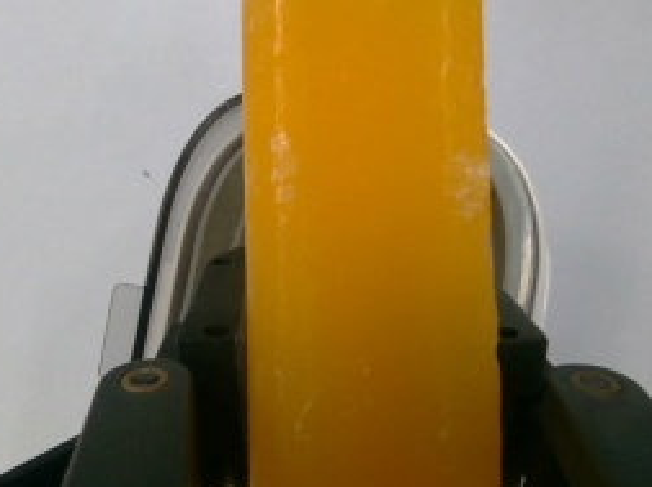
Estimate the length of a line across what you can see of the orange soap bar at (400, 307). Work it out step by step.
True size ~ 3.3 cm
Edge pixels: (247, 311), (492, 306)
Size in the image = sqrt((492 - 247)**2 + (311 - 306)**2) = 245 px
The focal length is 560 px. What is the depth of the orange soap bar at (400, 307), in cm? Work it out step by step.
Distance from the camera = focal length * true size / size in the image = 560 * 3.3 / 245 = 7.5 cm
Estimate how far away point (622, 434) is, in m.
0.066
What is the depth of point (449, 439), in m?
0.074
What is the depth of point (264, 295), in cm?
7.5
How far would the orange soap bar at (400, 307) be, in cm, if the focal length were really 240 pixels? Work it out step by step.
Distance from the camera = focal length * true size / size in the image = 240 * 3.3 / 245 = 3.2 cm
